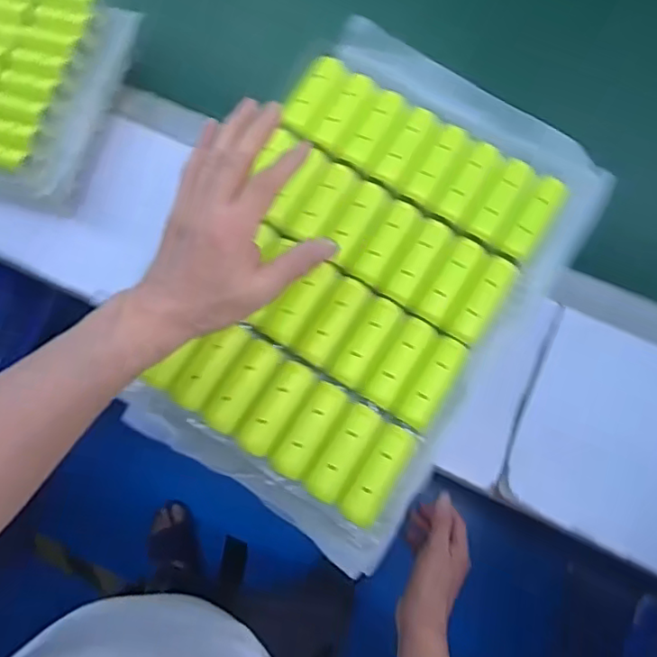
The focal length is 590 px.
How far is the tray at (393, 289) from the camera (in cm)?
48.8
